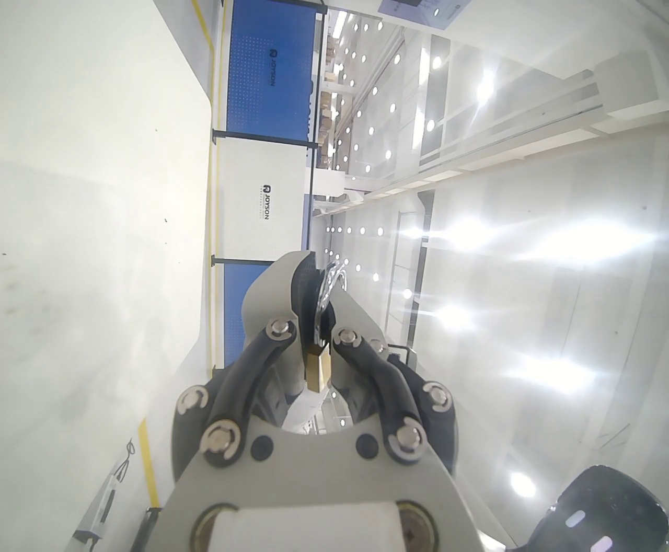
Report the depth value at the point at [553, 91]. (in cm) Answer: approx. 341.6 centimeters
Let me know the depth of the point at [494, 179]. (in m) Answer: approx. 4.517 meters
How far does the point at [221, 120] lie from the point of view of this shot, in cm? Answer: approx. 279.0 centimeters
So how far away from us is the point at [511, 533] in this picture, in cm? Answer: approx. 348.7 centimeters
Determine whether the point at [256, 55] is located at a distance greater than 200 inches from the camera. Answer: no
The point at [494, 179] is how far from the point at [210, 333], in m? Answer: approx. 5.457 meters
